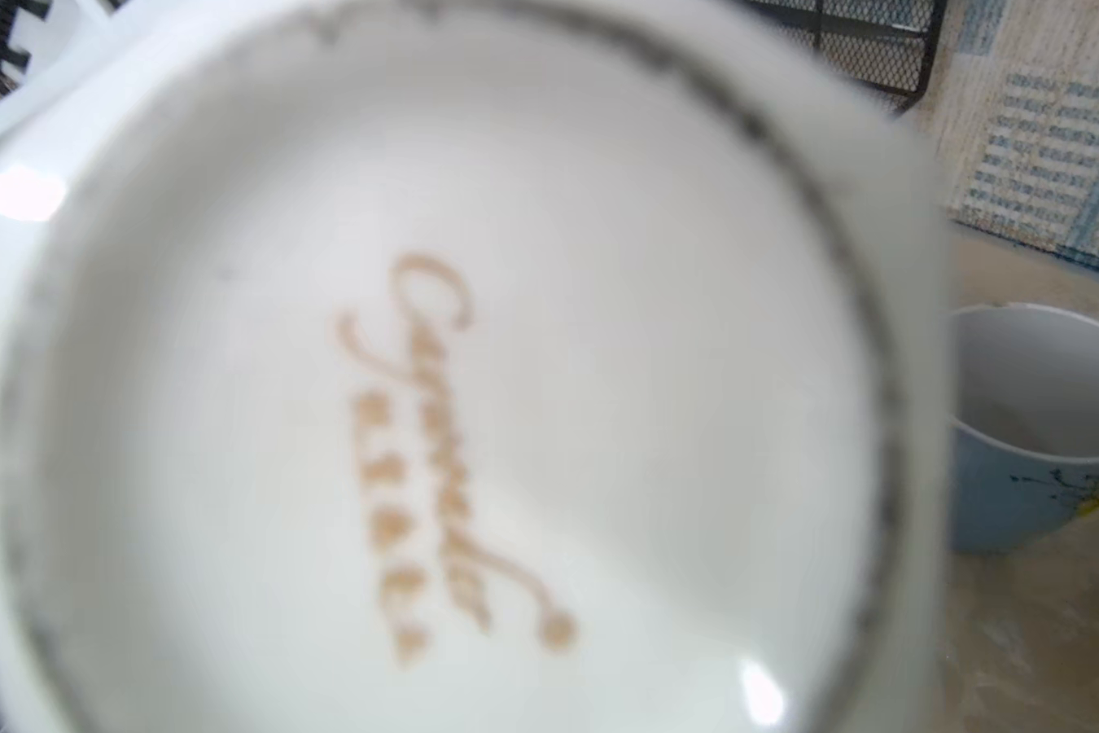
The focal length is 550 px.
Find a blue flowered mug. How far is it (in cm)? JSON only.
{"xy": [1068, 397], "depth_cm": 25.6}
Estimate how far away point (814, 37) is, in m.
0.468
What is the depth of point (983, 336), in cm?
26.3
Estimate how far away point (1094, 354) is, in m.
0.244
